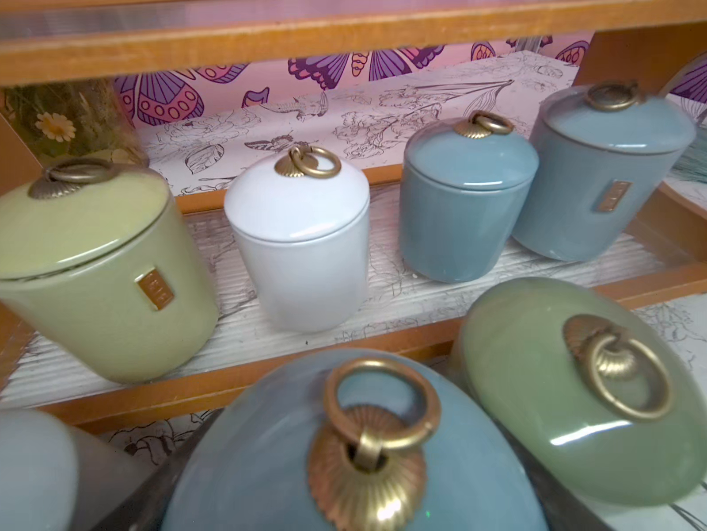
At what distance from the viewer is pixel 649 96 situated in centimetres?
17.0

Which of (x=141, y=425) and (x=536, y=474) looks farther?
(x=141, y=425)

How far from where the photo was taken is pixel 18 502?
8.0cm

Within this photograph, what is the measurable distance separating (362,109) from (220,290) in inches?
13.90

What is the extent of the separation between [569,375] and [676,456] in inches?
1.12

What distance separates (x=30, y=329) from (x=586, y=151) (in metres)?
0.371

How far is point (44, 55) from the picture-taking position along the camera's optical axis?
0.081m

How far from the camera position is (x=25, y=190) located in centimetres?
12.7

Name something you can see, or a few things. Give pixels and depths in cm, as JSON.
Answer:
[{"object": "white canister", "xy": [302, 248], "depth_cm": 13.8}, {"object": "light blue glazed cylindrical canister", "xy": [266, 459], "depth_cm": 6.0}, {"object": "sage green canister", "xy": [578, 391], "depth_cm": 8.9}, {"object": "yellow-green canister", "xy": [82, 275], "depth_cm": 11.5}]

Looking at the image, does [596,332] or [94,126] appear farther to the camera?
[94,126]

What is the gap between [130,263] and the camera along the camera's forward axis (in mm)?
125

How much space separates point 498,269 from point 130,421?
254mm

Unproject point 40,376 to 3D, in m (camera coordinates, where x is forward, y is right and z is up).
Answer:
(0.186, -0.196, -0.065)

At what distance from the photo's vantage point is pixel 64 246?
11.4 cm

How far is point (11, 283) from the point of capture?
10.9 centimetres

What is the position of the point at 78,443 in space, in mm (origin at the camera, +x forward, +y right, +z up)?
(100, -92, -55)

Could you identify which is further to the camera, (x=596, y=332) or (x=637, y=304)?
(x=637, y=304)

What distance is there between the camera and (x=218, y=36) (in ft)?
0.287
